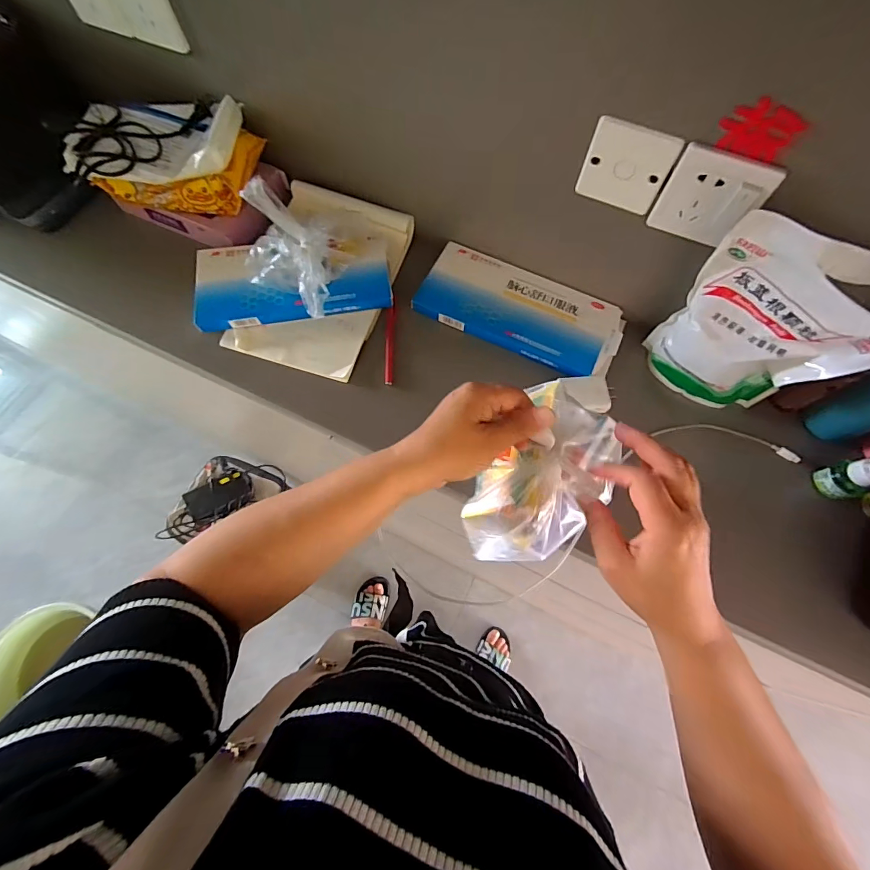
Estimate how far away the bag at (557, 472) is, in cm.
38.2
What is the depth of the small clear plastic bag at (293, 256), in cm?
50.1
